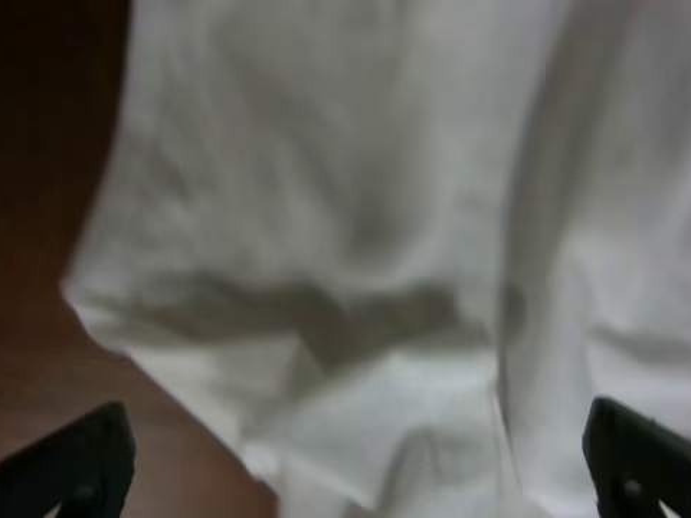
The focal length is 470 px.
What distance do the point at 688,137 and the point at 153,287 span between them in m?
0.181

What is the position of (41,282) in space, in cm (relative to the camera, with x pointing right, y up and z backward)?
(-10.8, -0.8, -16.8)

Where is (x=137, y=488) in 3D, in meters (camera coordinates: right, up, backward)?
(-0.075, -0.083, -0.171)

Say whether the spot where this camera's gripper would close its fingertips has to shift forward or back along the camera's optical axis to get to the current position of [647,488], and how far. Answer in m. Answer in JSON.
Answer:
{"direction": "back", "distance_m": 0.021}

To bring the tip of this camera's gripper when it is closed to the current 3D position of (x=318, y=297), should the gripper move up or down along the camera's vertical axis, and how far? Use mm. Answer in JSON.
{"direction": "up", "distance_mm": 21}

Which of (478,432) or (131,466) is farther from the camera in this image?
(478,432)

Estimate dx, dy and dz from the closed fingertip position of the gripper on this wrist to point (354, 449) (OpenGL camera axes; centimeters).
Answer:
(0.1, -3.2, -6.6)

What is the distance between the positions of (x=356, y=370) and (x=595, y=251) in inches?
3.43

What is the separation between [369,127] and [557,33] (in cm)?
6.5

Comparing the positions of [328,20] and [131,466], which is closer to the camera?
[131,466]

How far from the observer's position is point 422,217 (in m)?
0.152

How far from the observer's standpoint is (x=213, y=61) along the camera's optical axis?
6.10 inches

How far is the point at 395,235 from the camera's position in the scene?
15.3cm

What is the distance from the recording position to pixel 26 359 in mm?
171

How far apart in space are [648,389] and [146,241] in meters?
0.175

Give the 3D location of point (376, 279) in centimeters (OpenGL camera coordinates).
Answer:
(1.0, -0.7, -15.5)

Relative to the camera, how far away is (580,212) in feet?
0.479

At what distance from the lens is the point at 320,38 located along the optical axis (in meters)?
0.150

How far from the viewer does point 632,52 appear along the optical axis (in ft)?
0.460

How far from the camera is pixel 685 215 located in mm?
142

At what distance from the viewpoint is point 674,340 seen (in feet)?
0.479

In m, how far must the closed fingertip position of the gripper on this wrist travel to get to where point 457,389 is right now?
0.070

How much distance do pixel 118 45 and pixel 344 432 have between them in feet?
0.495

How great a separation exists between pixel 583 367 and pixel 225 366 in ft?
0.396
